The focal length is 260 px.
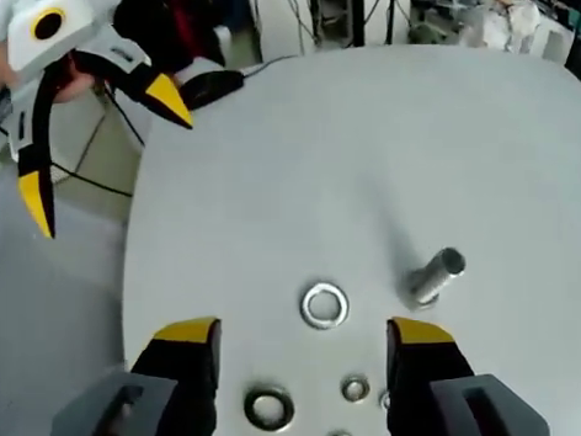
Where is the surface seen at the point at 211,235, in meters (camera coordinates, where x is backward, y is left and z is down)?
(-0.228, 0.071, 0.016)

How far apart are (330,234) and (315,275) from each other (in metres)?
0.037

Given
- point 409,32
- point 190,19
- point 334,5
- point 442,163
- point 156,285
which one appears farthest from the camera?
point 334,5

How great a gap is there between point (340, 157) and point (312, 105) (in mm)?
97

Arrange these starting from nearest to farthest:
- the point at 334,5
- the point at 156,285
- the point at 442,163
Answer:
the point at 156,285
the point at 442,163
the point at 334,5

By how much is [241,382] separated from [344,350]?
0.253ft

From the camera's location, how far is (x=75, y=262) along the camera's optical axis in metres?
0.195

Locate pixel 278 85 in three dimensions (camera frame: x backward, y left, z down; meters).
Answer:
(-0.340, 0.017, -0.188)

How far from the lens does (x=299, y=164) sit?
25.7 cm

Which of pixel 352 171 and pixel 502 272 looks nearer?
pixel 502 272

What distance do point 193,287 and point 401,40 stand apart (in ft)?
7.681

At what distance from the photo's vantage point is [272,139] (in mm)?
281

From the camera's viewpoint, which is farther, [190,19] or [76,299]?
[190,19]

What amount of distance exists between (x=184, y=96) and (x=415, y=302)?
370mm

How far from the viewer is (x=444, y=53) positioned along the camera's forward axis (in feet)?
1.197

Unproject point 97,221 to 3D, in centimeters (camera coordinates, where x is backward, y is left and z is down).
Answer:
(-23.1, 21.1, 0.6)

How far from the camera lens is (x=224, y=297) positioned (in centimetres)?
19.7

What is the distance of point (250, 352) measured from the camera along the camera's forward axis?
0.173 metres

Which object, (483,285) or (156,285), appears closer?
(483,285)

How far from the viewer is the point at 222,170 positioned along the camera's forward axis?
26.7cm

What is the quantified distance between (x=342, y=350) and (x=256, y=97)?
0.317 meters

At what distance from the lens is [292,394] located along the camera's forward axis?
0.153m

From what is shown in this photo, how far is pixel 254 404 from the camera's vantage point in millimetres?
151
